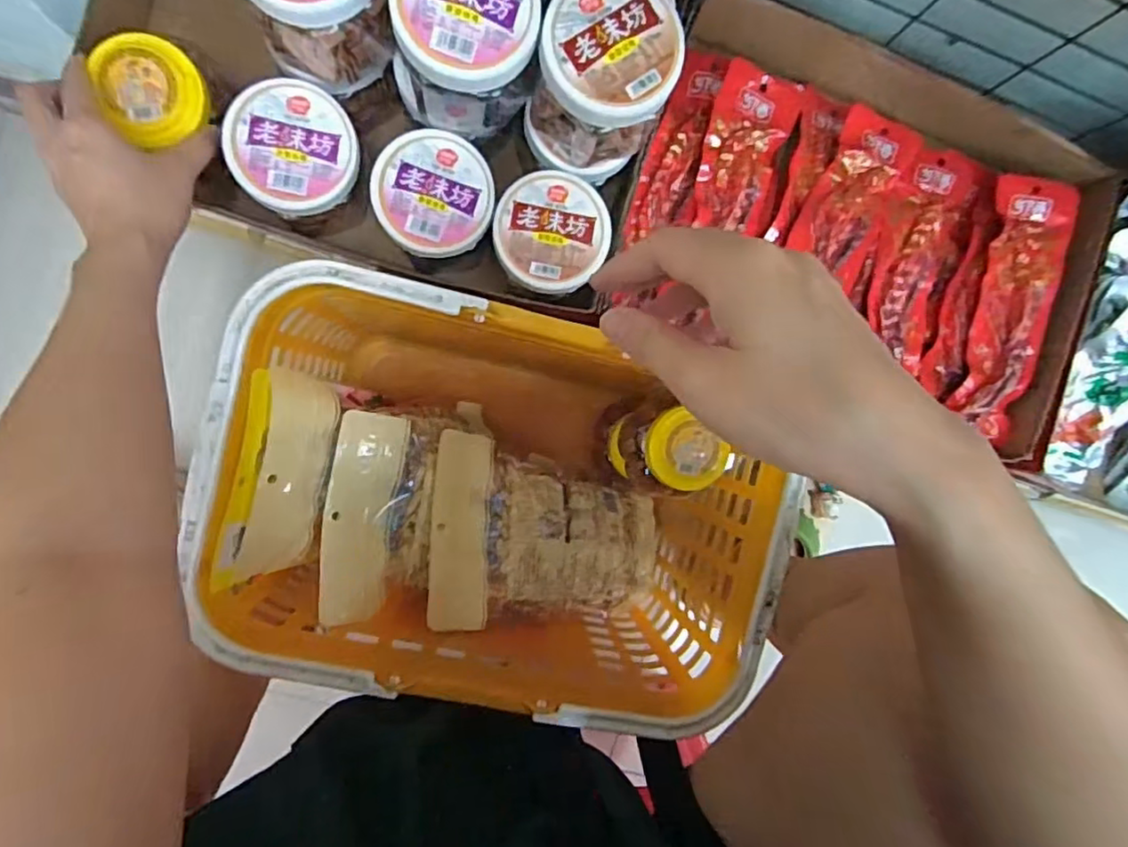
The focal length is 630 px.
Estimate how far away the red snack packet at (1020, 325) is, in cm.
57.6
